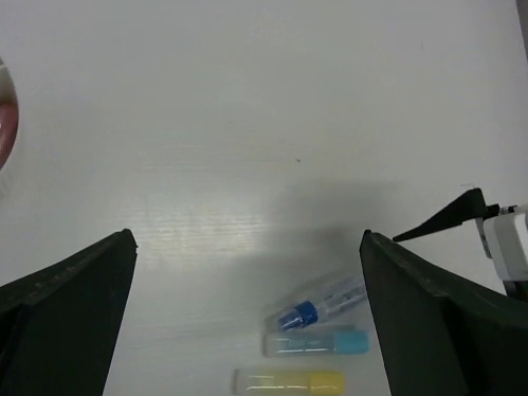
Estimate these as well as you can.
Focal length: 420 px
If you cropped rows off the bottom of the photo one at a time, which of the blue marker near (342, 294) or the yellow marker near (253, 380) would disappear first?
The yellow marker.
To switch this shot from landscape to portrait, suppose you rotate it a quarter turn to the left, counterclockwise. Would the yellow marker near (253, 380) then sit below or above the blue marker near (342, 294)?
Below.
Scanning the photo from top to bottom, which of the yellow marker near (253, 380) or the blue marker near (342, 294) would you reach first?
The blue marker.
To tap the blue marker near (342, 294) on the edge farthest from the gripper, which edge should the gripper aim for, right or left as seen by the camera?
Right.
